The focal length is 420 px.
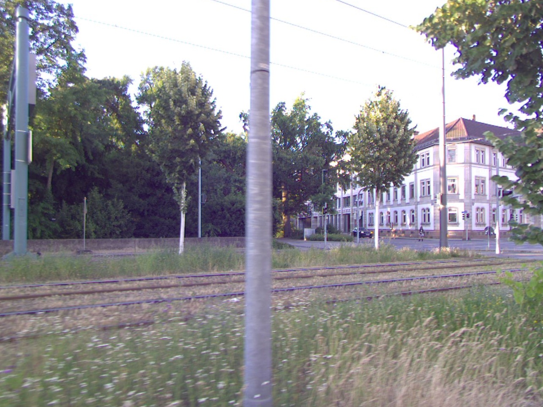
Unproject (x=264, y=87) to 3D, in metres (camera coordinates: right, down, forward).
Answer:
(-0.05, -0.74, 2.76)

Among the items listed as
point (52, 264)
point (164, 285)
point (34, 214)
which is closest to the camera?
point (164, 285)

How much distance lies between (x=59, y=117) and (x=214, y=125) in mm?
15003

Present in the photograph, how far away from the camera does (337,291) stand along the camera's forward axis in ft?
25.6

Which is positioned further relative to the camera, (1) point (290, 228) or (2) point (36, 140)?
(1) point (290, 228)

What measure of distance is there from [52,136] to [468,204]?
164 feet

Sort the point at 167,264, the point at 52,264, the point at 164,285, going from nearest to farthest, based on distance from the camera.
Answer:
1. the point at 164,285
2. the point at 52,264
3. the point at 167,264

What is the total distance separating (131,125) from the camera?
49.1 metres

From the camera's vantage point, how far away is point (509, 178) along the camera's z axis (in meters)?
5.45

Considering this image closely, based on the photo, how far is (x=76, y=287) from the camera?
7.92 meters

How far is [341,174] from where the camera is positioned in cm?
6148

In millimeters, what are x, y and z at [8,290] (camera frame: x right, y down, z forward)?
(-4895, 1549, 7339)

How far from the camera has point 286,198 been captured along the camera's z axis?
60.5m

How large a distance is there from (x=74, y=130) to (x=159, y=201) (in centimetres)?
655

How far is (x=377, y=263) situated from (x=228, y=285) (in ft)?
23.5

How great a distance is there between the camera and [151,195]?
26090 mm

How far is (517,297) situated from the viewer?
537cm

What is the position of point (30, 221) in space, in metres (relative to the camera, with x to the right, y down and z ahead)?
(-13.06, 0.94, 21.53)

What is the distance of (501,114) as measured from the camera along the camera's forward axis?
554cm

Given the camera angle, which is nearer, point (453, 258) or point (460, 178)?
point (453, 258)

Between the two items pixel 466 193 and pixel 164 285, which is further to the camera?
pixel 466 193

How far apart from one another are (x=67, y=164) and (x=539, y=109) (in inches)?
1082

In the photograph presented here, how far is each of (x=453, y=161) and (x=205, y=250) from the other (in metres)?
49.6
